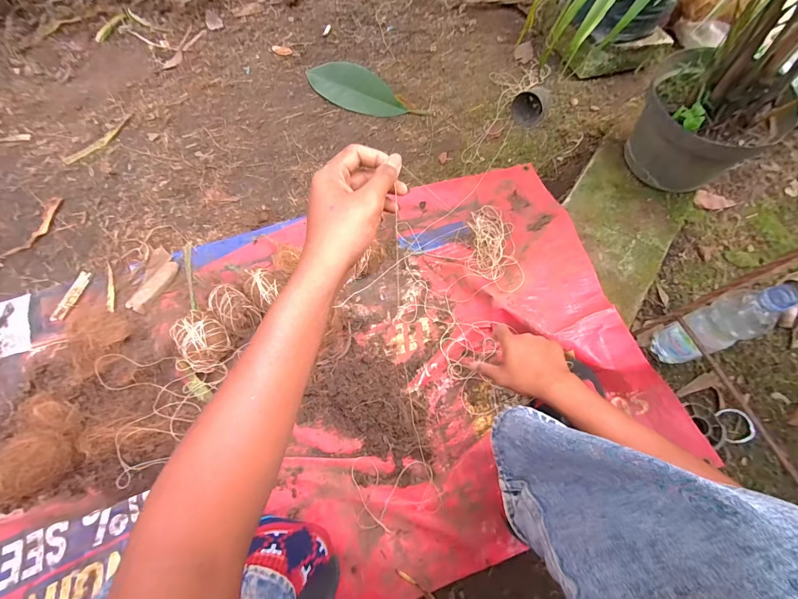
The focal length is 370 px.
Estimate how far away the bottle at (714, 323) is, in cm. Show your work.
Opposite edges: (650, 349), (797, 295)
Physical size ~ 24.6 cm
Size in pixels = sqrt((797 - 650)**2 + (349 - 295)**2) = 157 px
Depth = focal length * physical size / size in pixels = 370 * 24.6 / 157 = 58.0 cm
